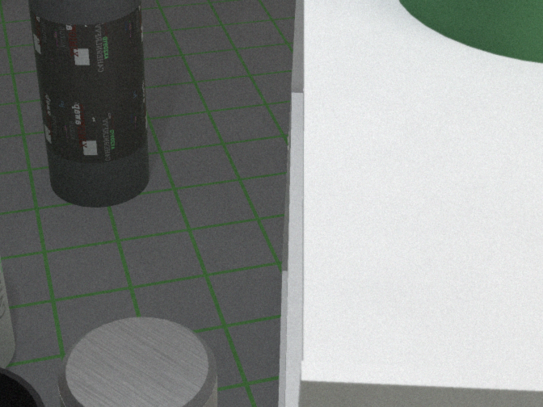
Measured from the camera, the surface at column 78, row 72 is 67.0 centimeters away.
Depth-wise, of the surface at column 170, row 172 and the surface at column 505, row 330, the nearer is the surface at column 505, row 330.
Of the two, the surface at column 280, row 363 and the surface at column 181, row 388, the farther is the surface at column 280, row 363.
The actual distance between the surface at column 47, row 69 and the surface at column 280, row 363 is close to 25.8 centimeters.
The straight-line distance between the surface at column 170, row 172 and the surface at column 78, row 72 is 13.6 centimeters.
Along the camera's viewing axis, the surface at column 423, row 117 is 30.7 centimeters out.
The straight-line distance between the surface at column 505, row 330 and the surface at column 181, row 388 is 24.5 centimeters.
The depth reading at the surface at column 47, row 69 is 67.9 centimeters.
